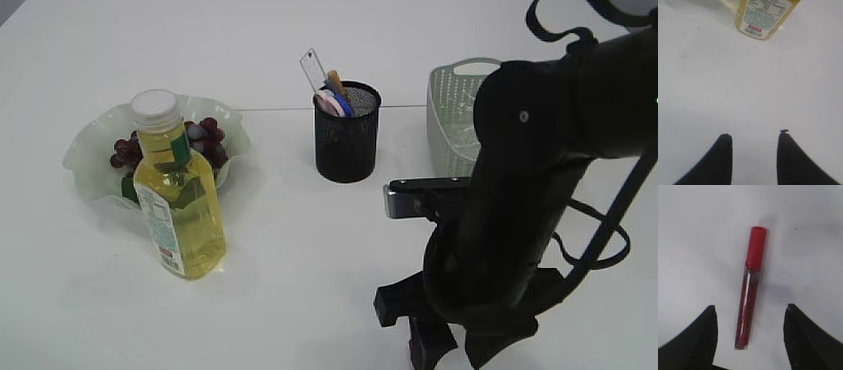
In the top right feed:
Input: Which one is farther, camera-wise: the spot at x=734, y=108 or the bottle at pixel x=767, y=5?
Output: the spot at x=734, y=108
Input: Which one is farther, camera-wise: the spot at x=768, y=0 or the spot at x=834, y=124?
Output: the spot at x=834, y=124
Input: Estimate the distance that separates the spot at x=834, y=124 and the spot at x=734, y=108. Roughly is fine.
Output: 6in
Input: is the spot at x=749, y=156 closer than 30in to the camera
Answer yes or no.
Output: yes
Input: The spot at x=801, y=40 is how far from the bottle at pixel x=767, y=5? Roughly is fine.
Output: 5in
